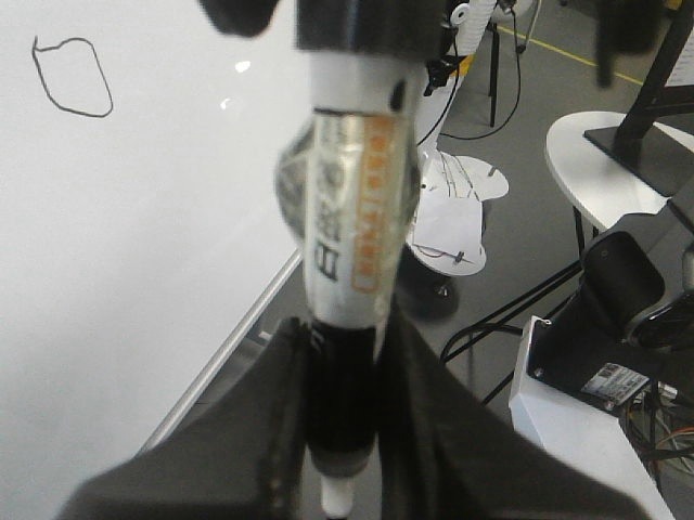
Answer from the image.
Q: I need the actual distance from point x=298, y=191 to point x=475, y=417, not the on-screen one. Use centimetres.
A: about 4.6 cm
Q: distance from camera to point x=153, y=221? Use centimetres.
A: about 46.6 cm
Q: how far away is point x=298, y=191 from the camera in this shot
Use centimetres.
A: about 9.2 cm
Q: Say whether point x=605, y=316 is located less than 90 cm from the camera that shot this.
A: yes
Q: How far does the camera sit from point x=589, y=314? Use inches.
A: about 18.8 in
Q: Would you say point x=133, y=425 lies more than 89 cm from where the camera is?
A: no
